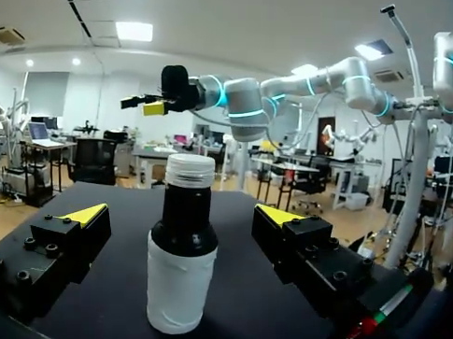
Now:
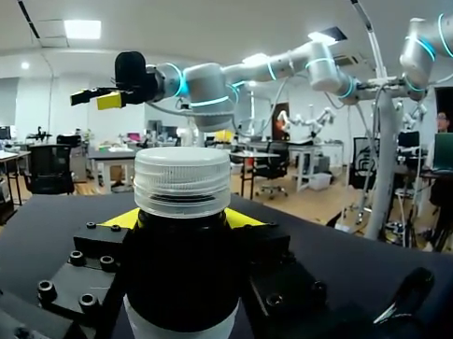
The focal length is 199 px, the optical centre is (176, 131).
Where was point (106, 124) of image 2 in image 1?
[153, 124]
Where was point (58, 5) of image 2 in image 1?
[109, 7]
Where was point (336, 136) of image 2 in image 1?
[378, 156]
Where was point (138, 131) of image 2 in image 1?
[185, 133]
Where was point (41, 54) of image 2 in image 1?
[93, 52]
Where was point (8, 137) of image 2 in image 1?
[55, 127]
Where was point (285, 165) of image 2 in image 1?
[324, 181]
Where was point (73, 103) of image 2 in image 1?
[122, 106]
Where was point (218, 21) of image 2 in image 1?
[267, 30]
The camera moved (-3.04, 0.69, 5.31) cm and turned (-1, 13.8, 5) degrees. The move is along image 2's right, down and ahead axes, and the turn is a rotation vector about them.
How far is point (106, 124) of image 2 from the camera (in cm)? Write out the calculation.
In image 1: (153, 124)
Lens distortion: small
Corrected for the turn = (153, 124) rotated by (1, -13.8, -5) degrees = (101, 124)
Disparity in x = 101 − 106 = -5 px, too small to triangulate
Estimated depth ≈ 447.4 cm
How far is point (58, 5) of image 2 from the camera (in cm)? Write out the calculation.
In image 1: (109, 7)
Lens distortion: too large to triangulate
Estimated depth ≈ 170.5 cm
